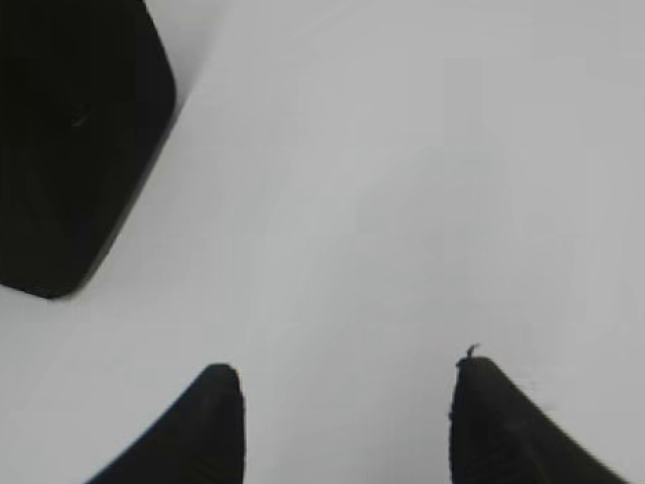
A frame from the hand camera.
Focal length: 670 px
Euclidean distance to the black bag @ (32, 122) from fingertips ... 9 in
